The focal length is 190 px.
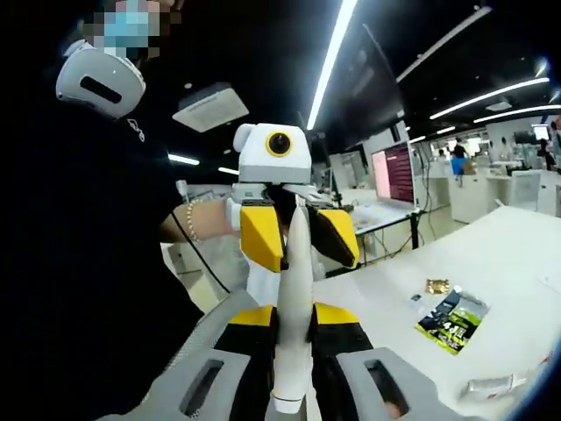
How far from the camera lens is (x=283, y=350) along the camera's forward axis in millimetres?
82

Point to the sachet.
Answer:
(451, 319)

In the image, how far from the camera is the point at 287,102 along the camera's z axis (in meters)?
3.049

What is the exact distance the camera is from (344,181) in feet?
17.512

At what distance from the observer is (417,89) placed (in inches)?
102.41

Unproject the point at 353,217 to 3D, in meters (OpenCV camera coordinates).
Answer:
(0.252, -0.008, 0.733)

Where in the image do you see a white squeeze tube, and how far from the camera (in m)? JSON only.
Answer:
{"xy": [294, 289], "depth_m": 0.092}

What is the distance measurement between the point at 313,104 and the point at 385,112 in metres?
3.266

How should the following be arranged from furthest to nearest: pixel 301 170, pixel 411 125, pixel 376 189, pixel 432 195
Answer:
pixel 411 125 → pixel 432 195 → pixel 376 189 → pixel 301 170

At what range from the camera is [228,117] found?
2.671 metres

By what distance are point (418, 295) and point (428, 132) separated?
19.216 feet

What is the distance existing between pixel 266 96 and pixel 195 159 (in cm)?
282.2

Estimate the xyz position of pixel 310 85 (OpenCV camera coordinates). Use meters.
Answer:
(0.321, -2.332, 2.604)

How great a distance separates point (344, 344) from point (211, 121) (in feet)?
10.897

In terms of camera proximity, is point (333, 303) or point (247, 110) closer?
point (333, 303)

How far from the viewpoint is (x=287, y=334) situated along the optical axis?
3.34 inches

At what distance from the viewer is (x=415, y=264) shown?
18.28 inches

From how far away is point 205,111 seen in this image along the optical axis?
2194mm

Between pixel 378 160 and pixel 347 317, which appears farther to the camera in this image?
pixel 378 160
